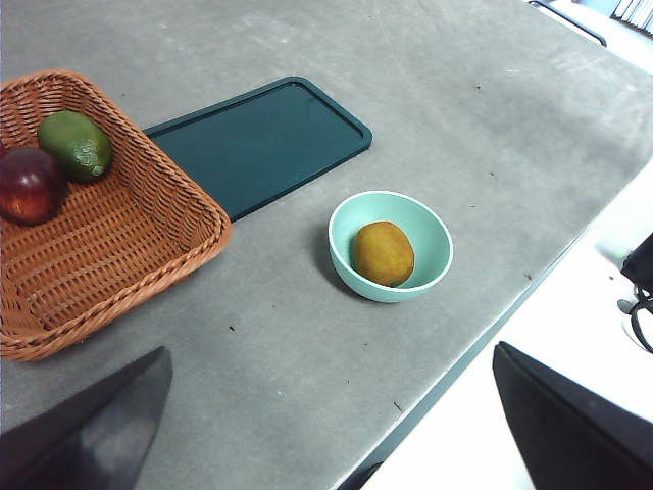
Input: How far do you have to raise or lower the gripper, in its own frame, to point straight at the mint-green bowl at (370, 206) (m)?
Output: 0.058 meters down
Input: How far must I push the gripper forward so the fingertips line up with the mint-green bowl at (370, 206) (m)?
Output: 0.354 meters
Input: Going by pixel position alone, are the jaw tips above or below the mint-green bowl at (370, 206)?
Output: below
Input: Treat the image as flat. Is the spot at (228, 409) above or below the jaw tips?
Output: below
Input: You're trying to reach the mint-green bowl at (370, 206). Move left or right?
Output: right
